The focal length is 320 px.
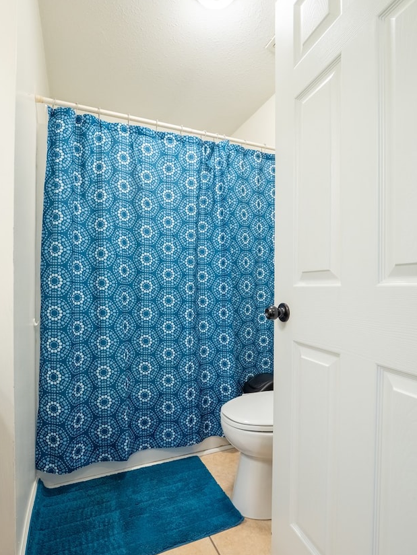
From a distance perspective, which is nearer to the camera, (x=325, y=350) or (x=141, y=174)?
(x=325, y=350)

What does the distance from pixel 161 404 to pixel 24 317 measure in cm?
88

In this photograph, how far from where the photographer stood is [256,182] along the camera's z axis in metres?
2.02

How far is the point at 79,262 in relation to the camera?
157 cm

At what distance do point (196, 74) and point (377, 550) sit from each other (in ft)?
7.98

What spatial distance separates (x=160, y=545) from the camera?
1.18 meters

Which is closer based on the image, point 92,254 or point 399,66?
point 399,66

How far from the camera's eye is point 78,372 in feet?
5.08

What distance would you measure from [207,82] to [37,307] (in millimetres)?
1814

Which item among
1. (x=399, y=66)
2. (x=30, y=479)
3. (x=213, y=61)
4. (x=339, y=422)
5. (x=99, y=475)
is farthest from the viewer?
(x=213, y=61)

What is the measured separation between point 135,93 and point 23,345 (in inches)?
75.8

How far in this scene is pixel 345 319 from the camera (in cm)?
79

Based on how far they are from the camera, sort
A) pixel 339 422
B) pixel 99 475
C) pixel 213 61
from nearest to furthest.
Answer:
pixel 339 422
pixel 99 475
pixel 213 61

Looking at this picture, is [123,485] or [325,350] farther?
[123,485]

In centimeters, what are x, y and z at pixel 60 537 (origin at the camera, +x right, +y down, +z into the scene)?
(-58, 102, 122)

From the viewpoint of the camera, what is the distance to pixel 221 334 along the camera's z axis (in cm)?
189

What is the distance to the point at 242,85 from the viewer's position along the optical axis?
220cm

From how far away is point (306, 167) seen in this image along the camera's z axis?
945mm

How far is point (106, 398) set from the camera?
1601mm

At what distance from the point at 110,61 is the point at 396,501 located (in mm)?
2439

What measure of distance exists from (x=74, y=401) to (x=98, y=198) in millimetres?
1022

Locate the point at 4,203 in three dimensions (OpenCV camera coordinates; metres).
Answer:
(-0.65, -0.24, 1.01)

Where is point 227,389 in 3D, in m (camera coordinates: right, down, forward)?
(0.11, 0.67, 1.88)
